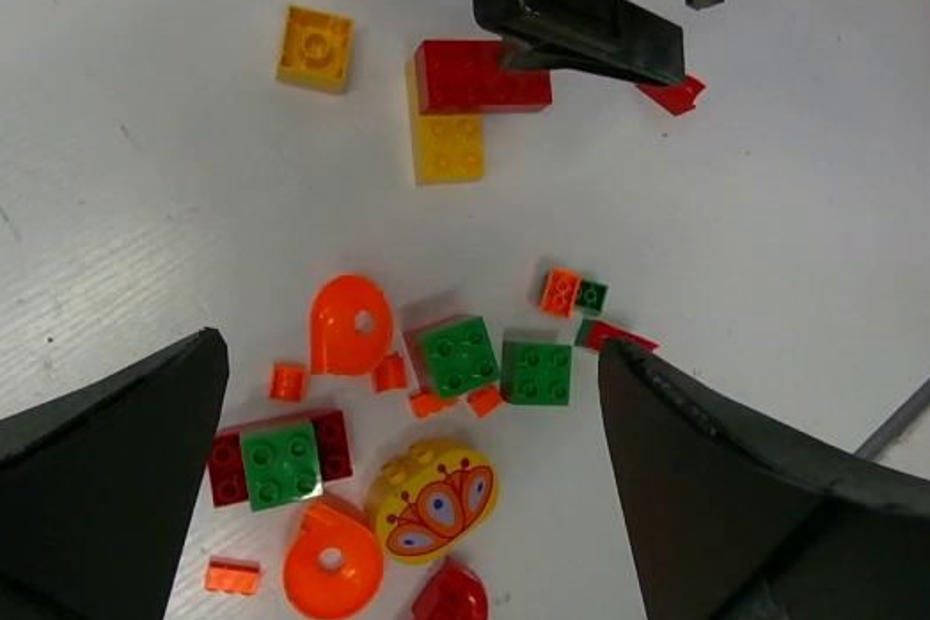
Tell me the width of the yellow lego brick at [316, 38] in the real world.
Roughly 3.1 centimeters.
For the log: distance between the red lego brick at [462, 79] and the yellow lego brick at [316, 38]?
Roughly 7.2 centimeters.
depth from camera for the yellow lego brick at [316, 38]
Roughly 33.2 centimeters.
